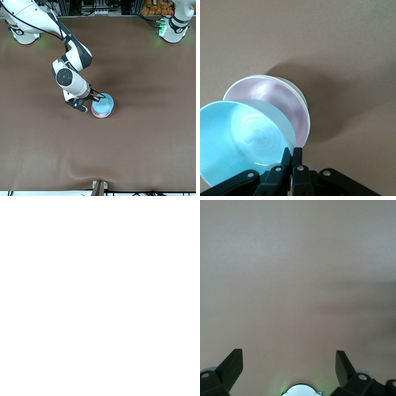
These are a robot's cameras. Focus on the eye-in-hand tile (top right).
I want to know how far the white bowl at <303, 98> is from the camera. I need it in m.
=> Maybe 0.222 meters.
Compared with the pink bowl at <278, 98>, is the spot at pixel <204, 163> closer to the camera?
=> Yep.
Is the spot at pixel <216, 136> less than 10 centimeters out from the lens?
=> Nope.
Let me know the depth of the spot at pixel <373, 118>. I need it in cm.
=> 21.6 centimeters or so.
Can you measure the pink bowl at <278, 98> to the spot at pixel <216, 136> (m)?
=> It comes to 0.089 meters.
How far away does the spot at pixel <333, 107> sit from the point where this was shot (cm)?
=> The spot at pixel <333, 107> sits about 22.6 centimeters away.
